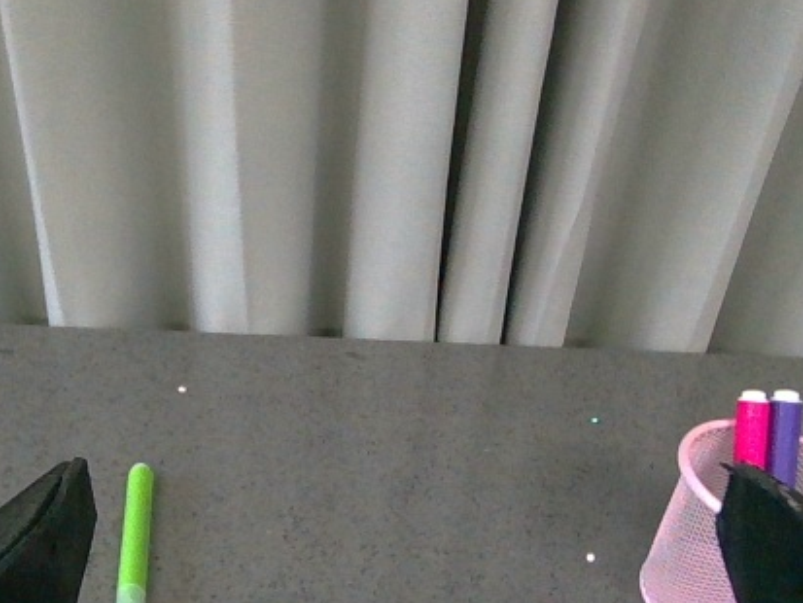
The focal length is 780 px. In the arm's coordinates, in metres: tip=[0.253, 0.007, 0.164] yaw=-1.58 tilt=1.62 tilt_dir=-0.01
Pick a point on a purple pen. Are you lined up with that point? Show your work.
Purple pen: pixel (784, 405)
Going straight down, the gripper lands: below the picture
Offset right in the picture: about 0.222 m
Offset up in the picture: about 0.243 m
Picture right, in the arm's axes = (cos(yaw), sin(yaw)) = (cos(-1.58), sin(-1.58)) = (-0.009, -1.000)
Picture up, in the arm's axes = (-sin(yaw), cos(yaw)) = (1.000, -0.009)
Move = offset right * picture right + offset up * picture up = 0.222 * (-0.009, -1.000) + 0.243 * (1.000, -0.009) = (0.241, -0.224) m
Target = tip + move = (0.253, 0.007) + (0.241, -0.224) = (0.494, -0.217) m
Distance to move = sqrt(0.241^2 + (-0.224)^2) = 0.329 m
Lined up (within 0.02 m)? 0.329 >= 0.02, so no
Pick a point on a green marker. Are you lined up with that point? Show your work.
Green marker: pixel (137, 532)
Going straight down, the gripper lands: below the picture
Offset right in the picture: about -0.113 m
Offset up in the picture: about 0.267 m
Picture right, in the arm's axes = (cos(yaw), sin(yaw)) = (cos(-1.58), sin(-1.58)) = (-0.009, -1.000)
Picture up, in the arm's axes = (-sin(yaw), cos(yaw)) = (1.000, -0.009)
Move = offset right * picture right + offset up * picture up = -0.113 * (-0.009, -1.000) + 0.267 * (1.000, -0.009) = (0.268, 0.111) m
Target = tip + move = (0.253, 0.007) + (0.268, 0.111) = (0.521, 0.118) m
Distance to move = sqrt(0.268^2 + 0.111^2) = 0.290 m
Lined up (within 0.02 m)? 0.290 >= 0.02, so no
